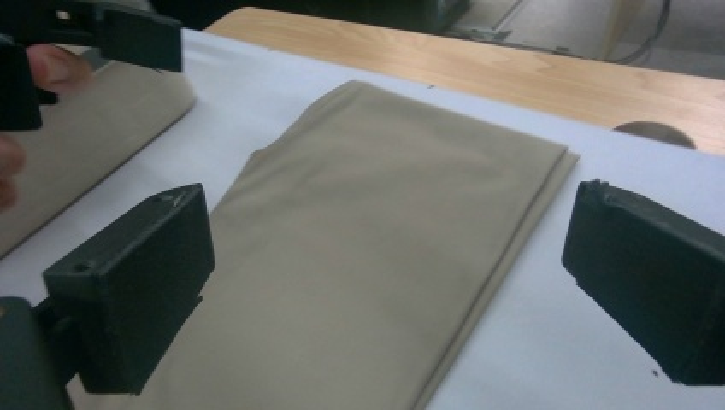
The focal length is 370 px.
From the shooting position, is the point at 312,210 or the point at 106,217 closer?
the point at 312,210

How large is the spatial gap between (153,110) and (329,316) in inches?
10.02

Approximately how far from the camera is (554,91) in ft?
0.974

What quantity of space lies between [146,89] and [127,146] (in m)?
0.051

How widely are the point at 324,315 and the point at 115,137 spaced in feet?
0.807

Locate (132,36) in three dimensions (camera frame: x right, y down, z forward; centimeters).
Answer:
(-11.1, -8.2, 17.9)

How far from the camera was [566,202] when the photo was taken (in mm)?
208

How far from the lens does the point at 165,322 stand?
69 millimetres

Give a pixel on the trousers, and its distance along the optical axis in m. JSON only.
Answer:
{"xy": [385, 212], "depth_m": 0.231}

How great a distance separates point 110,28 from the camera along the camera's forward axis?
0.176 meters

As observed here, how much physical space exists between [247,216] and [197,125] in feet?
0.451

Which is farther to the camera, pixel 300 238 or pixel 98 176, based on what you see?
pixel 98 176

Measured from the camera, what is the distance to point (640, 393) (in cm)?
14.7

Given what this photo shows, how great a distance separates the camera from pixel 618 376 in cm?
15.2

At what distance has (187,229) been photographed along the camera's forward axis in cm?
7.7

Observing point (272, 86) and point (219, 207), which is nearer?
point (219, 207)

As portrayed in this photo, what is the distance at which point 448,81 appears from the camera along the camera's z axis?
336 millimetres

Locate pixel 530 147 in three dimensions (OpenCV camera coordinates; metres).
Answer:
(0.109, -0.037, 0.238)
